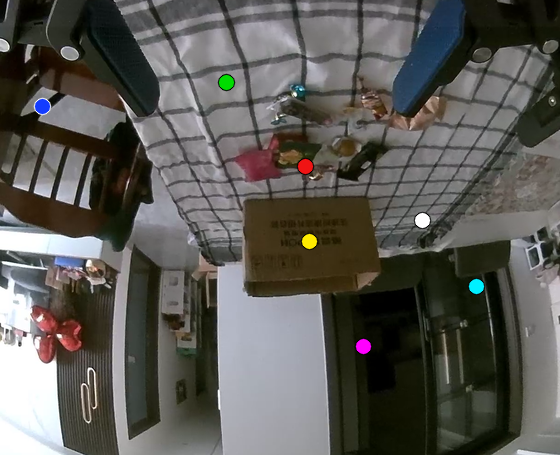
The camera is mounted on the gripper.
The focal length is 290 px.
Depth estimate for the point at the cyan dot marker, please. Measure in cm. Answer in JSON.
{"estimate_cm": 177.6}
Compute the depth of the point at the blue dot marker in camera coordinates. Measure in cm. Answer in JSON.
{"estimate_cm": 43.2}
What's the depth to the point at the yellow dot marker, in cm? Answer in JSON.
{"estimate_cm": 47.5}
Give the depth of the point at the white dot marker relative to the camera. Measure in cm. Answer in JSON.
{"estimate_cm": 65.5}
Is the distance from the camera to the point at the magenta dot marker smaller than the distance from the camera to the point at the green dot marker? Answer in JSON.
{"estimate": false}
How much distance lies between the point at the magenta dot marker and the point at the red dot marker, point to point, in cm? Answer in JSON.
{"estimate_cm": 164.8}
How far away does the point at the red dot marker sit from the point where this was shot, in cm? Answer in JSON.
{"estimate_cm": 40.0}
